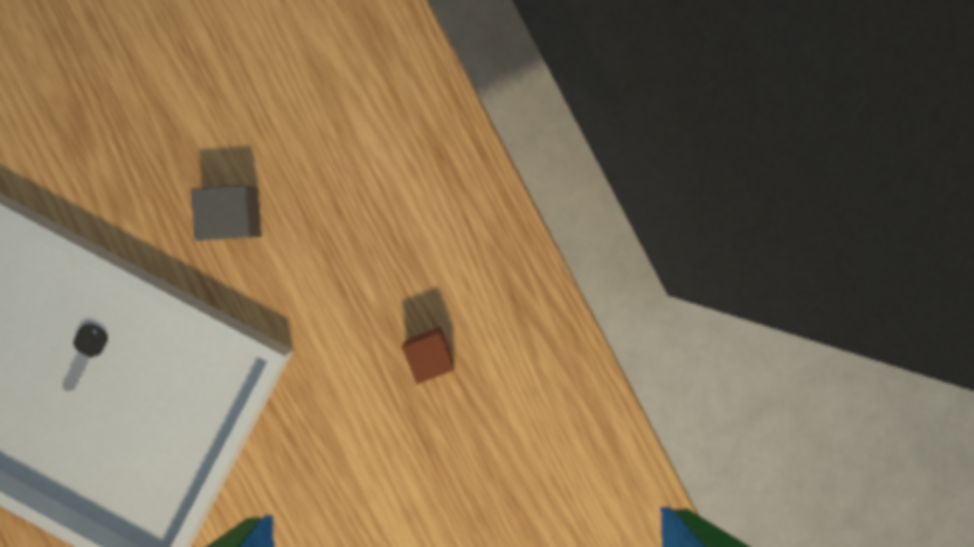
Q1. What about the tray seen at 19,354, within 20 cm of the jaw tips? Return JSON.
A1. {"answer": false}

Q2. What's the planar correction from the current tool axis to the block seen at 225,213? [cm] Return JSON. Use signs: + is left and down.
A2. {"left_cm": 13.6, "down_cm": -8.0}

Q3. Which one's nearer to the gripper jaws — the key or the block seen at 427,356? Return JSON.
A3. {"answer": "block"}

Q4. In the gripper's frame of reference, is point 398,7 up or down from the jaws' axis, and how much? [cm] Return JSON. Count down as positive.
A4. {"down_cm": -20.7}

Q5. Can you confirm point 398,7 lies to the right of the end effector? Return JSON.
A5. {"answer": false}

